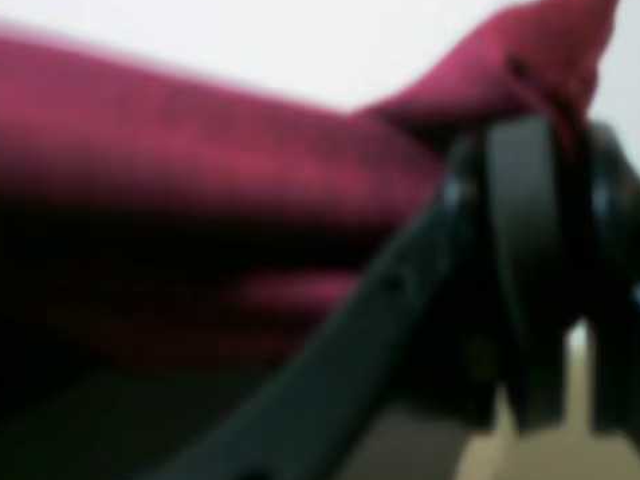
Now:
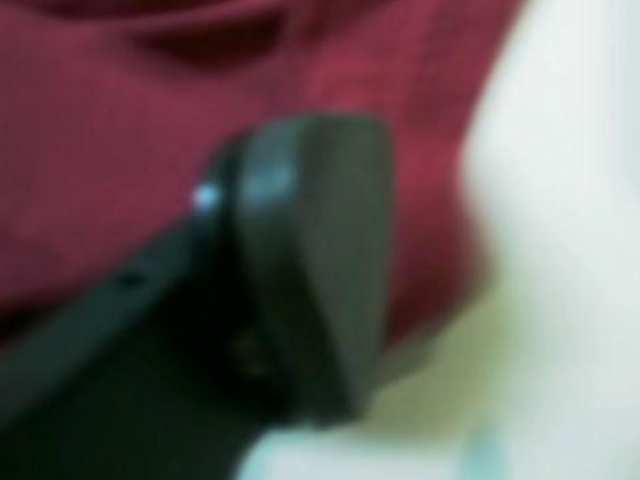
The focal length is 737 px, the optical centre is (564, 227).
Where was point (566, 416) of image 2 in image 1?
out of view
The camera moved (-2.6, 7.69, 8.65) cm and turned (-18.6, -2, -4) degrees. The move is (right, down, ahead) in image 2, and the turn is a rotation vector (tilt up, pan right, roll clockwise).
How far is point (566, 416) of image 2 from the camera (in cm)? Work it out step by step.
Same point in image 1: out of view, so can't triangulate
Depth ~ 19.5 cm
